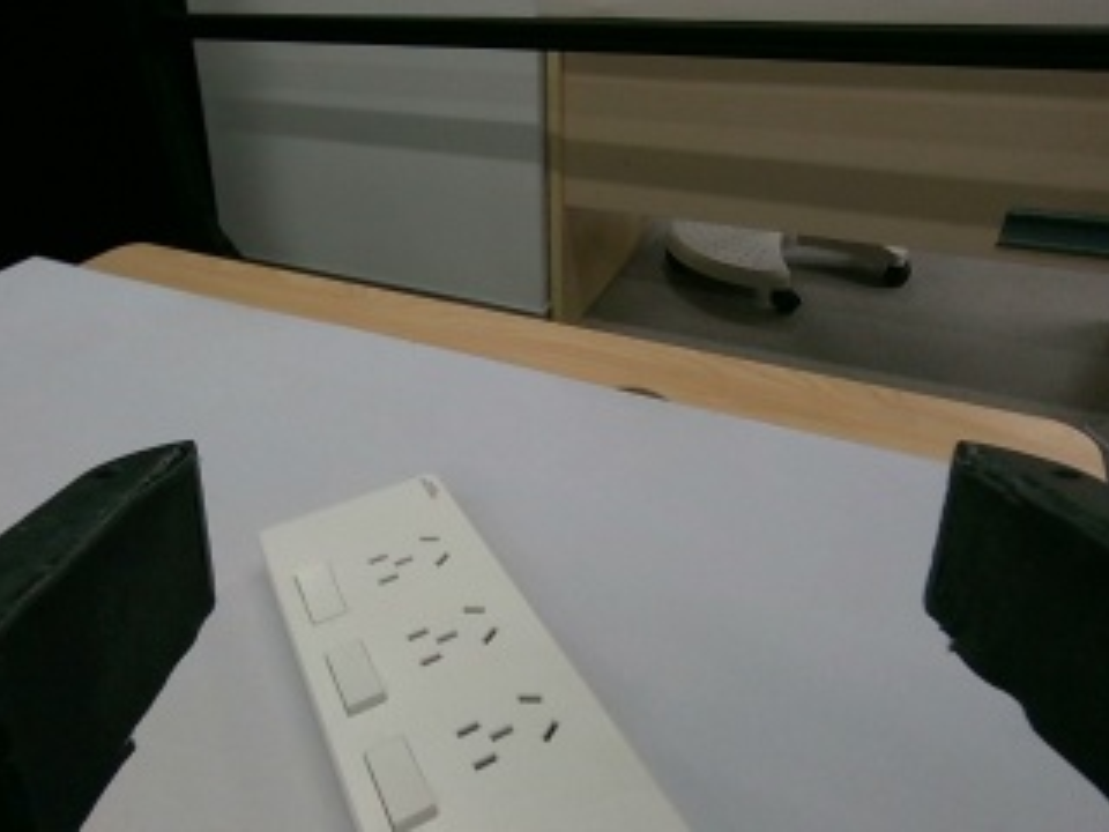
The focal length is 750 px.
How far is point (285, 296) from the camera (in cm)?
62.3
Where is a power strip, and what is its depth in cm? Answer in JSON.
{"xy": [476, 740], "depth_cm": 24.1}
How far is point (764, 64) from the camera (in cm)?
126.5
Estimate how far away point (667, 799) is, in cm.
23.6
